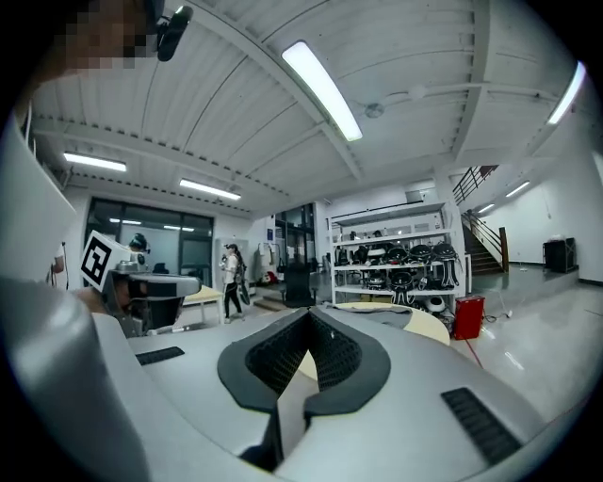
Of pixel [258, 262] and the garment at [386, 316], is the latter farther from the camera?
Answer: No.
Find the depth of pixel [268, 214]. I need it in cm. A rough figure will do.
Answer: 422 cm.
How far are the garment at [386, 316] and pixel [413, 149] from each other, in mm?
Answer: 2560 mm.
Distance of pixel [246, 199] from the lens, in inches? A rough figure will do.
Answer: 139 in.
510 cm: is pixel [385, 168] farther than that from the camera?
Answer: No.
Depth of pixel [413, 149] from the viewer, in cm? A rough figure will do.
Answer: 179 cm.
